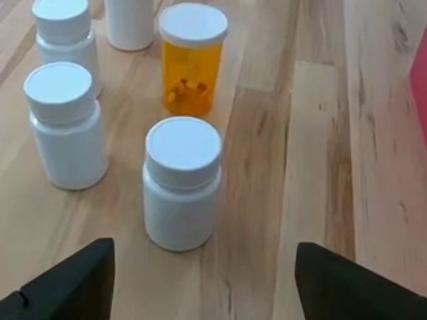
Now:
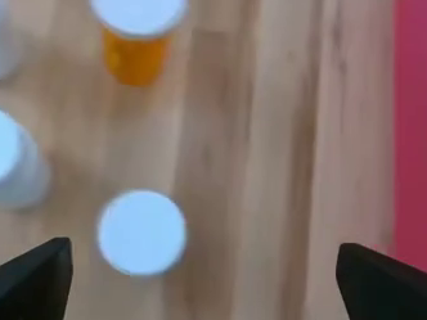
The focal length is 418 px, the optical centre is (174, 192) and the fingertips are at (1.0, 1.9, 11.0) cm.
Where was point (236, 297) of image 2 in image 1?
[277, 288]
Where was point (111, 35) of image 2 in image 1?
[170, 47]
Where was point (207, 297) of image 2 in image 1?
[248, 288]
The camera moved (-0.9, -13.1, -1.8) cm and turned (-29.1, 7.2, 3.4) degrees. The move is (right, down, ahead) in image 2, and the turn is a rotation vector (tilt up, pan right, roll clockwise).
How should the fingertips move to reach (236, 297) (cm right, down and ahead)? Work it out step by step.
Same point in image 1: (277, 288)
Lens distortion: small
Corrected for the turn = (277, 288) rotated by (29.1, -7.2, -3.4) degrees = (222, 66)
Disparity in y = 66 - 297 = -231 px
Pixels from centre = 66 - 192 = -126 px
Depth = (focal length * move down - pixels from centre * move ahead) / disparity = (418 * (-13.1) - (-126) * (-1.8)) / (-231) = (-5475.8 - 226.8) / (-231) = -5702.6 / (-231) = 24.7 cm
Right of the camera = (x - centre x) * depth / focal length = (236 - 174) * 24.7 / 418 = 3.7 cm
Down from the camera = (y - centre y) * depth / focal length = (297 - 192) * 24.7 / 418 = 6.2 cm
From the fingertips = (right, down, depth) - fingertips = (3.7, 6.2, 24.7) - (1.0, 1.9, 11.0) = (2.7, 4.3, 13.7) cm
Between the fingers? no
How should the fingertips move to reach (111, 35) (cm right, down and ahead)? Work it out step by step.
Same point in image 1: (170, 47)
Lens distortion: small
Corrected for the turn = (170, 47) rotated by (29.1, -7.2, -3.4) degrees = (82, -278)
Disparity in y = -278 - 35 = -313 px
Pixels from centre = -278 - 192 = -470 px
Depth = (focal length * move down - pixels from centre * move ahead) / disparity = (418 * (-13.1) - (-470) * (-1.8)) / (-313) = (-5475.8 - 846) / (-313) = -6321.8 / (-313) = 20.2 cm
Right of the camera = (x - centre x) * depth / focal length = (111 - 174) * 20.2 / 418 = -3.0 cm
Down from the camera = (y - centre y) * depth / focal length = (35 - 192) * 20.2 / 418 = -7.6 cm
From the fingertips = (right, down, depth) - fingertips = (-3.0, -7.6, 20.2) - (1.0, 1.9, 11.0) = (-4.0, -9.5, 9.2) cm
Between the fingers? no
